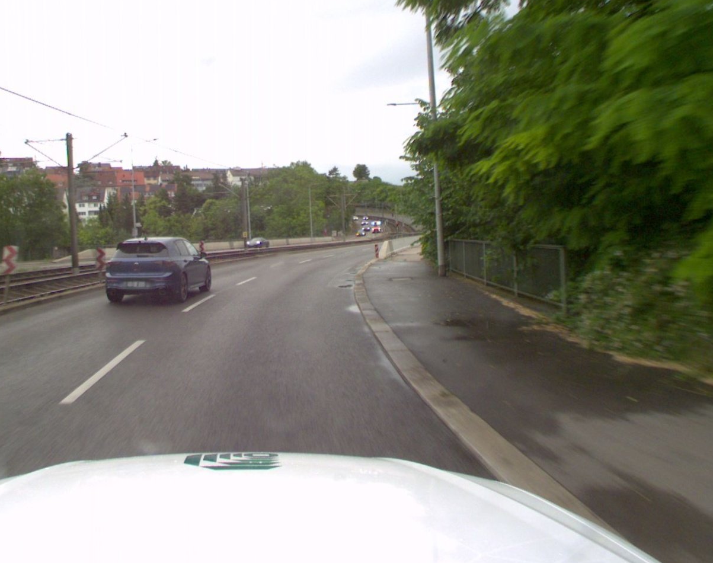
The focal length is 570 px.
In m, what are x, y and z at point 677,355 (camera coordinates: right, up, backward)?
(3.04, -0.69, -6.70)

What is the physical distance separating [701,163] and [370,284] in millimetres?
10469

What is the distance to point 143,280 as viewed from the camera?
11.0 metres

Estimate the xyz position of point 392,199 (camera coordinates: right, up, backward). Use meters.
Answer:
(1.01, 2.76, -20.07)

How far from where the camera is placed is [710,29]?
472 centimetres

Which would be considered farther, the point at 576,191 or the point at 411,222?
the point at 411,222

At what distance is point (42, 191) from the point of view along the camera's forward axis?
4096 cm

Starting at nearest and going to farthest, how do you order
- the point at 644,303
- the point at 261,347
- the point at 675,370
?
the point at 675,370, the point at 644,303, the point at 261,347

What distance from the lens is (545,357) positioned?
6894mm

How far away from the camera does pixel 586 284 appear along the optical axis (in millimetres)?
7684

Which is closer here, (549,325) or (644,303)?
(644,303)

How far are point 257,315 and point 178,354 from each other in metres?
3.41

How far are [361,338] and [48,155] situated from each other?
60.6ft

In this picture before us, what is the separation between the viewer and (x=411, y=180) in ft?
59.8

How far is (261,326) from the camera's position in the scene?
367 inches

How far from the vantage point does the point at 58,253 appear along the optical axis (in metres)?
42.6

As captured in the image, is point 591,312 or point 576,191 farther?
point 576,191

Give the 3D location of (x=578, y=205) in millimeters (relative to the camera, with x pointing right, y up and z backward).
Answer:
(2863, 1056, -8678)

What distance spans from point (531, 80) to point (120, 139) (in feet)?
56.3

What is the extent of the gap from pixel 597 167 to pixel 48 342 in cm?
751

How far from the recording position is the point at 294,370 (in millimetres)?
6517

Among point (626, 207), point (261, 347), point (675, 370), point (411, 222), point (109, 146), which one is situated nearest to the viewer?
point (675, 370)

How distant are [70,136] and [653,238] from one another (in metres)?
20.3
